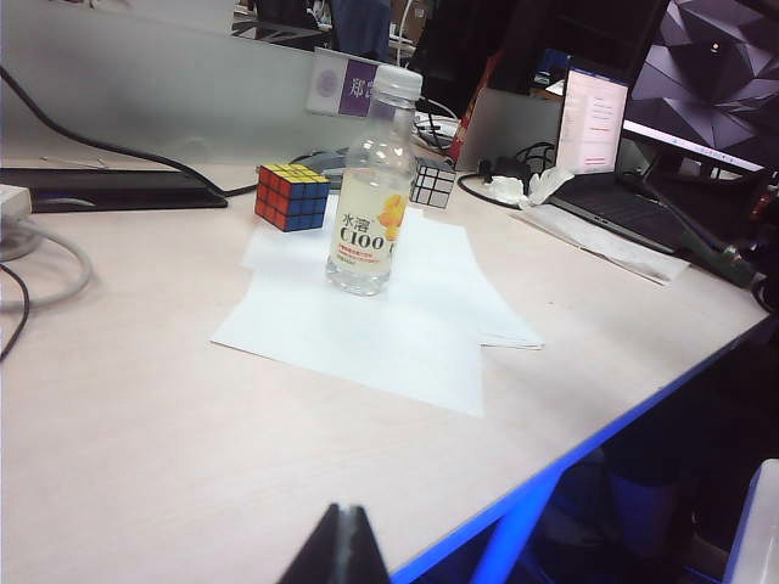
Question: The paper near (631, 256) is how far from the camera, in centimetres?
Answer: About 86.4 cm.

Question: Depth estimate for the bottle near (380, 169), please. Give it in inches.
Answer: 18.6 in, roughly.

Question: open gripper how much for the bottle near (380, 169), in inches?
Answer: About 2.3 in across.

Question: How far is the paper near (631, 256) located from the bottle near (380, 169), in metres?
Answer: I'd say 0.546 m.

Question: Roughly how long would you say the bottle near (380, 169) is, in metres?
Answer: My estimate is 0.203 m.

